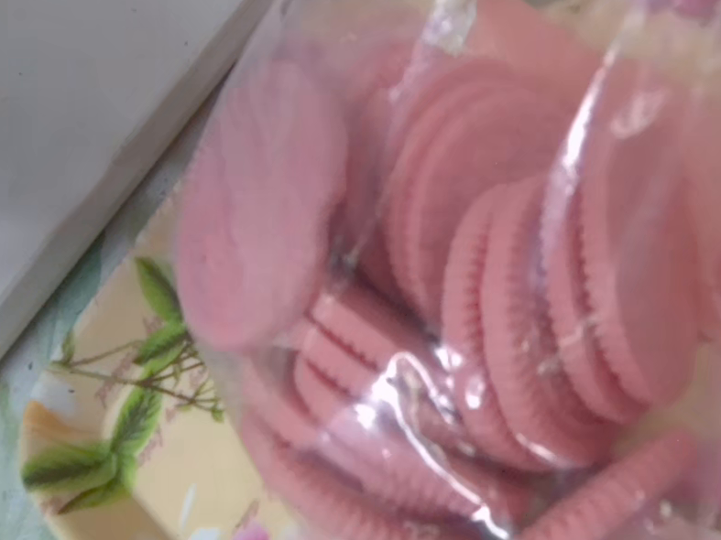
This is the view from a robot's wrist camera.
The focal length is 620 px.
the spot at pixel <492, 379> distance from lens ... 7.7 centimetres
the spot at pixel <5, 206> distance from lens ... 23.5 centimetres
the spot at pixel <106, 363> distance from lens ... 16.9 centimetres
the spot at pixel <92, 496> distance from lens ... 15.2 centimetres
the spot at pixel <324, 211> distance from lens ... 9.4 centimetres
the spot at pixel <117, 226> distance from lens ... 20.6 centimetres
